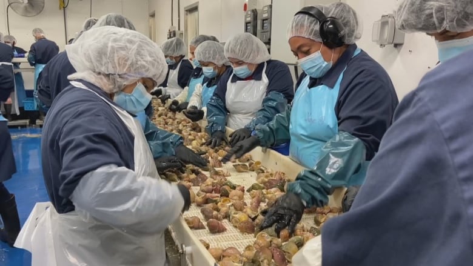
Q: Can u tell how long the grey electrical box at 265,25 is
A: 28 cm
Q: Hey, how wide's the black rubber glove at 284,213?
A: 9 cm
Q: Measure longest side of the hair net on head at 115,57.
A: 28 cm
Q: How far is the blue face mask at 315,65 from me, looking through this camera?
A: 192 cm
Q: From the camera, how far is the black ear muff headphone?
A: 183 cm
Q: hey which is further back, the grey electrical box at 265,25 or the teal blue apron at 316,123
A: the grey electrical box
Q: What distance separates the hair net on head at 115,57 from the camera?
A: 150 cm
